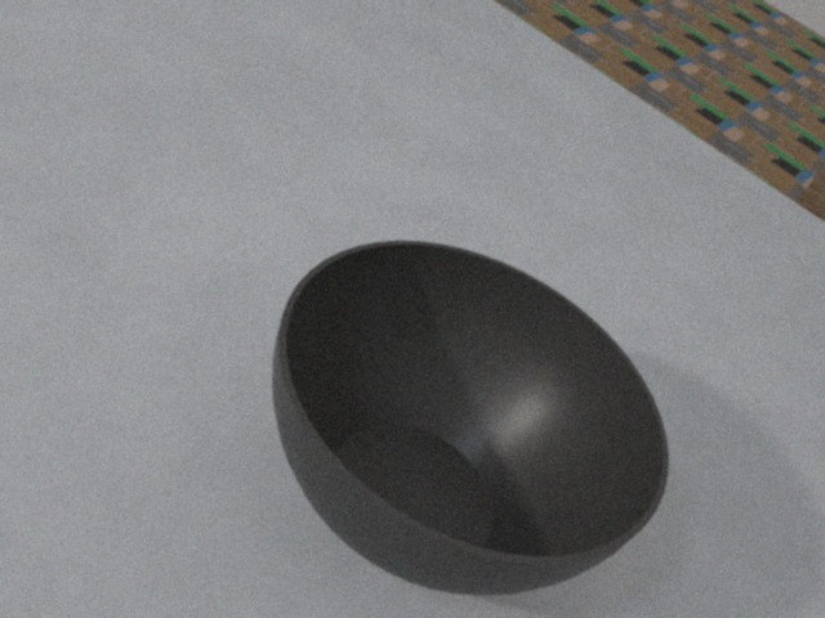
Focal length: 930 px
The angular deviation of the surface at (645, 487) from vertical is 8 deg.
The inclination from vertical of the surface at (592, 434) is 24 deg.
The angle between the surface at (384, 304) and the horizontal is 69 deg.
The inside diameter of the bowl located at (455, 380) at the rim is 13 centimetres.
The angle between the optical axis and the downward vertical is 52 deg.
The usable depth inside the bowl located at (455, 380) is 6 centimetres.
